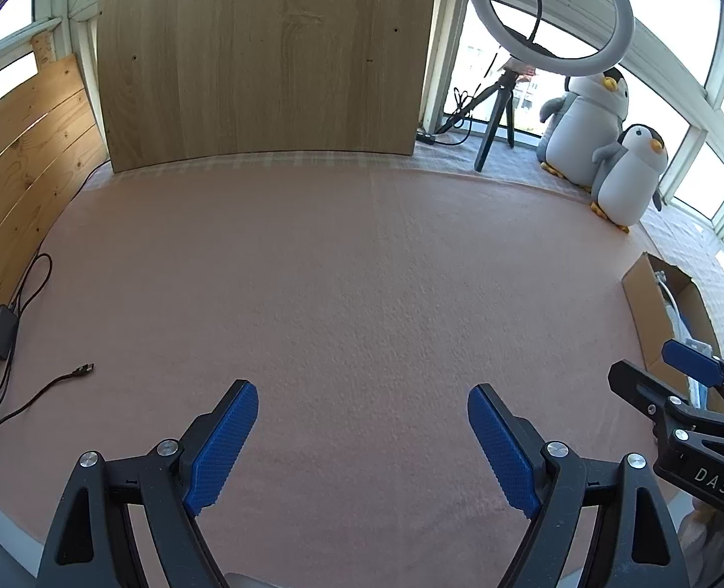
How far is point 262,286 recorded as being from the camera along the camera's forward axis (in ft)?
0.938

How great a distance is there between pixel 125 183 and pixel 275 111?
11.25 inches

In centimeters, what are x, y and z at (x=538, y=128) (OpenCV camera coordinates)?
(40.2, -37.8, 54.6)

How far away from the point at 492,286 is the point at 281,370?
228 millimetres

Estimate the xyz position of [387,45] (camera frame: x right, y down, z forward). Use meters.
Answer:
(0.037, -0.356, 0.337)

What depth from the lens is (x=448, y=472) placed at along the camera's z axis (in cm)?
19.8

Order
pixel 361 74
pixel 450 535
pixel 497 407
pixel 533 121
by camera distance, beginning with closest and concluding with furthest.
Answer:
pixel 497 407 < pixel 450 535 < pixel 361 74 < pixel 533 121

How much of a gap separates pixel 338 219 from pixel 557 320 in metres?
0.275

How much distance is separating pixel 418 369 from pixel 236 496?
0.177m

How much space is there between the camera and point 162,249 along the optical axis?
305 millimetres

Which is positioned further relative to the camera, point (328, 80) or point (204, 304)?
point (328, 80)

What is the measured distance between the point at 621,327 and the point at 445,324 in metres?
0.259

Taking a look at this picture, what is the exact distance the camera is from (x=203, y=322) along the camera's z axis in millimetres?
257

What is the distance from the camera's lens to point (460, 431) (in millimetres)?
219

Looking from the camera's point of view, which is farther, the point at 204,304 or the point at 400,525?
the point at 204,304

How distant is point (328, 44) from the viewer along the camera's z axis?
0.331m

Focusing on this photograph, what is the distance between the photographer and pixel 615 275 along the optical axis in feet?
1.150

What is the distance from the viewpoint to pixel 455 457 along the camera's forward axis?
205 mm

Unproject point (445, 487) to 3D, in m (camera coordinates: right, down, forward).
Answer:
(0.062, 0.143, 0.191)

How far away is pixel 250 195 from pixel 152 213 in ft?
0.473

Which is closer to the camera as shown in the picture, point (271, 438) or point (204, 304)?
point (271, 438)

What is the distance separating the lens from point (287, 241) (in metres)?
0.324

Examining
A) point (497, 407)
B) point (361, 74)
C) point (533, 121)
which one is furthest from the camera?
point (533, 121)
